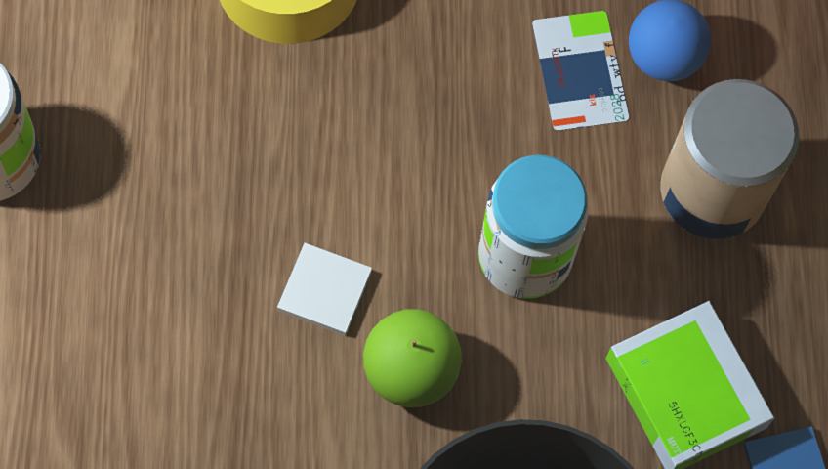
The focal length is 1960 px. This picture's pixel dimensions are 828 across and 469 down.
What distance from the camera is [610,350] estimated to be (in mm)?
1293

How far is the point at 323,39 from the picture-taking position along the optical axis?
1.388 metres

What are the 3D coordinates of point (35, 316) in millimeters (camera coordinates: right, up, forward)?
(-253, -55, 1313)

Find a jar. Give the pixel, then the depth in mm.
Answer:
(533,226), 1226 mm

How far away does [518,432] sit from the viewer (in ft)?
3.997

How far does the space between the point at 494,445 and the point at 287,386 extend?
0.499 feet

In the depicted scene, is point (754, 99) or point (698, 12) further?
point (698, 12)

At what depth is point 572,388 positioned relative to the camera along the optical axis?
4.291 ft

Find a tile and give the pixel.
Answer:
(324,289)

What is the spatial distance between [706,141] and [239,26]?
35.0 centimetres

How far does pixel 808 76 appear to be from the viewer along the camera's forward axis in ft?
4.561

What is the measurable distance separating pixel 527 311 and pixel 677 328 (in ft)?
0.335

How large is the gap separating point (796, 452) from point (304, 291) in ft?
1.125

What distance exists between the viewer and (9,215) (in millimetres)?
1336

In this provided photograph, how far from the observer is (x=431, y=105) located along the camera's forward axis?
1374 millimetres

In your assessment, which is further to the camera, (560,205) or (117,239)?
(117,239)

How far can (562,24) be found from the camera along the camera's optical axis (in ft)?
4.582

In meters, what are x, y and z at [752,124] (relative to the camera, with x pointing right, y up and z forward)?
(0.217, 0.070, 1.256)

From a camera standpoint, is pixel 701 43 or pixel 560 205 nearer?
pixel 560 205
